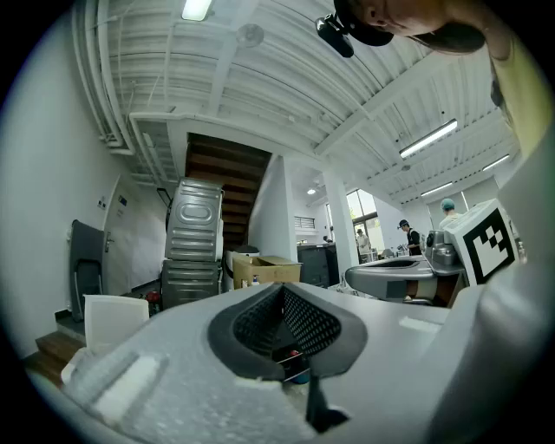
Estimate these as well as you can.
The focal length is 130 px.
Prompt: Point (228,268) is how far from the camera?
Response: 1.773 m

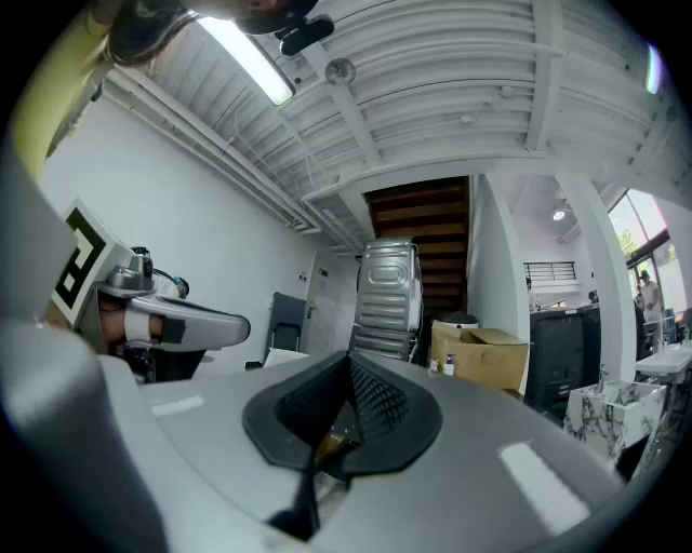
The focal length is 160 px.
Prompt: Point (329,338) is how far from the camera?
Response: 3.418 m

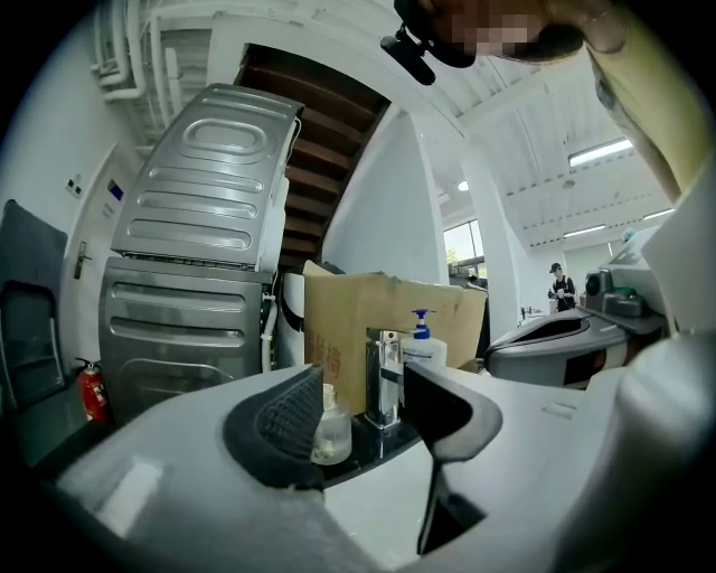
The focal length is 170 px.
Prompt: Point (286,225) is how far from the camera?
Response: 1.699 m

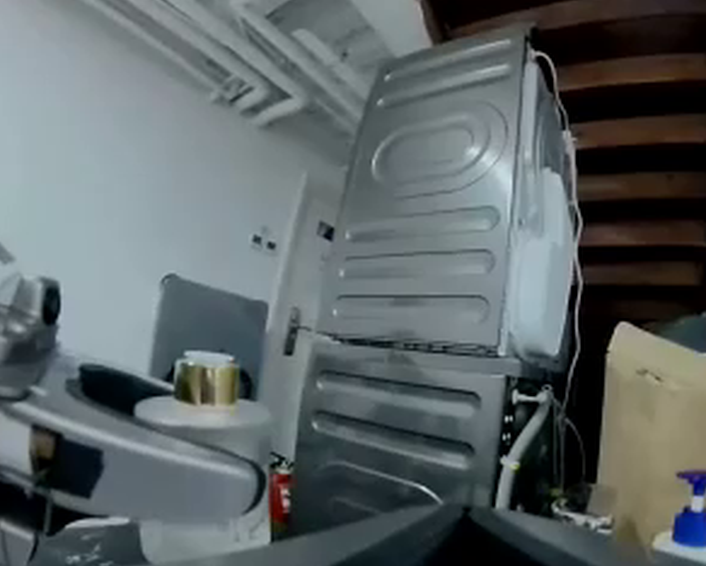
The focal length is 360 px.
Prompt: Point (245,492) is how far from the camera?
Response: 0.137 m

